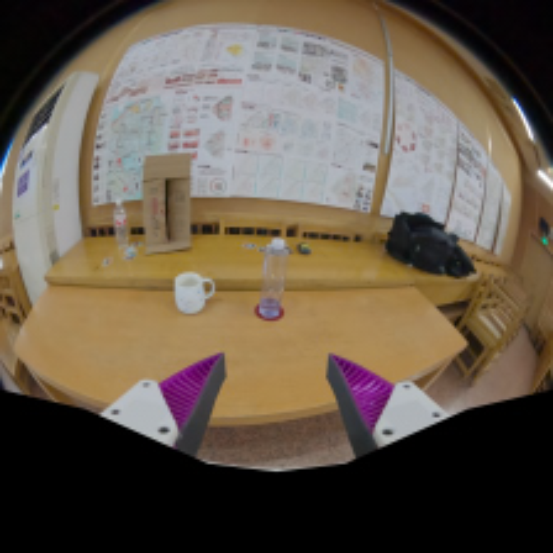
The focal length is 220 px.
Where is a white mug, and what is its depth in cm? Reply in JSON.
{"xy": [191, 297], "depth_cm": 56.4}
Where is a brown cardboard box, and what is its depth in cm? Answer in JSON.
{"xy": [166, 181], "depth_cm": 78.1}
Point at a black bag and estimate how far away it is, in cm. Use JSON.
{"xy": [418, 240], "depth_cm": 95.2}
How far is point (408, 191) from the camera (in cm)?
119.3
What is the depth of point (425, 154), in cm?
106.4
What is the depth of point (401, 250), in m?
1.058
